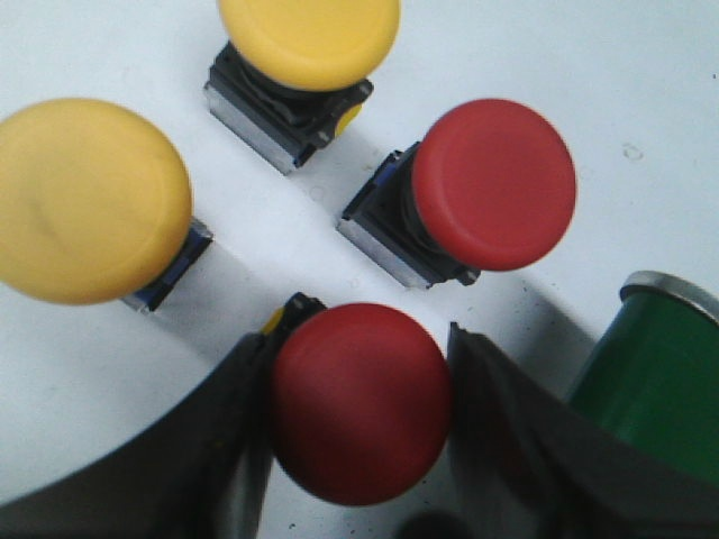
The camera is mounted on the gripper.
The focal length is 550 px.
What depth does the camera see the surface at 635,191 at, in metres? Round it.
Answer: 0.22 metres
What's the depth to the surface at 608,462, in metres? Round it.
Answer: 0.07 metres
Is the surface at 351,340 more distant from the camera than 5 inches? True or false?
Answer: false
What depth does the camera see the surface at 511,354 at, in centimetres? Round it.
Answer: 20 centimetres
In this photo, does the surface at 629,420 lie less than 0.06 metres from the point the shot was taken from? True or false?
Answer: false
